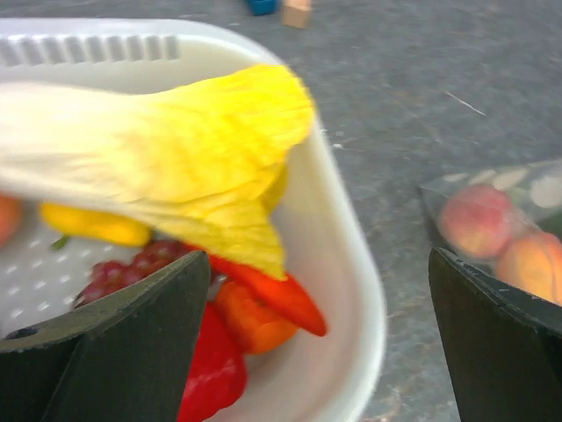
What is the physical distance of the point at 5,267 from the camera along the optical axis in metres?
0.327

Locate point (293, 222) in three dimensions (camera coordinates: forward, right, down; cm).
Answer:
(29.7, 1.1, 0.9)

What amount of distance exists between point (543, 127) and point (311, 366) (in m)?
0.517

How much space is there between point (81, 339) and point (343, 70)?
476 mm

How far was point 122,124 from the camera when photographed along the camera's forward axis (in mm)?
230

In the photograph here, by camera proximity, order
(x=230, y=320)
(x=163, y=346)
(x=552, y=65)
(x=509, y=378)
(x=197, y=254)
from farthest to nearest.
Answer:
(x=552, y=65) → (x=230, y=320) → (x=197, y=254) → (x=163, y=346) → (x=509, y=378)

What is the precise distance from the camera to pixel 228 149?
21.9 centimetres

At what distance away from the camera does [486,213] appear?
0.346 metres

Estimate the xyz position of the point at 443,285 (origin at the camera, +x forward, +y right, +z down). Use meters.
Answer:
(0.124, 0.056, 0.025)

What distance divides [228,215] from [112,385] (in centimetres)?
14.7

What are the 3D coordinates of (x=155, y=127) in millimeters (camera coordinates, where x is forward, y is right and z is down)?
(226, -71, -48)

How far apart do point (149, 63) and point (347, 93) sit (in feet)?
0.880

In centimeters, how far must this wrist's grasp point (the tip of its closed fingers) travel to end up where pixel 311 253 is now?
13.1

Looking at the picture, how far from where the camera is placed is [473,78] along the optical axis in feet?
1.755

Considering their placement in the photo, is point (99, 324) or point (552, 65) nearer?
point (99, 324)

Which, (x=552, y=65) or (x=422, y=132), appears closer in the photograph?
(x=422, y=132)

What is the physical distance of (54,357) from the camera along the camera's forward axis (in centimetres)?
6.7

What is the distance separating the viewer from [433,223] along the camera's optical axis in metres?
0.424

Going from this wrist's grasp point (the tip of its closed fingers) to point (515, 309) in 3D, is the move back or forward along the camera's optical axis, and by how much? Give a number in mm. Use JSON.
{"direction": "back", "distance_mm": 68}

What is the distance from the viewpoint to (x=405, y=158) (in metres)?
0.453

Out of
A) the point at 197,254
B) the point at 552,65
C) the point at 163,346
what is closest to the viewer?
the point at 163,346

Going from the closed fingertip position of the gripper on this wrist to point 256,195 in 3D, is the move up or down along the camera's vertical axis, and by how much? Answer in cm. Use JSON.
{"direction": "up", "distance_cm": 2.8}

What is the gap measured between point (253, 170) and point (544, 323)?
0.553 ft

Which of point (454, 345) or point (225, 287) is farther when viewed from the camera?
point (225, 287)

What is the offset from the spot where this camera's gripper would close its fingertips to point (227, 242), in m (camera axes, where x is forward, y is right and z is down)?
(0.086, -0.046, 0.000)

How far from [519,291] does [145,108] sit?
0.697 ft

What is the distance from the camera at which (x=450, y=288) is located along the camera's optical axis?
0.116m
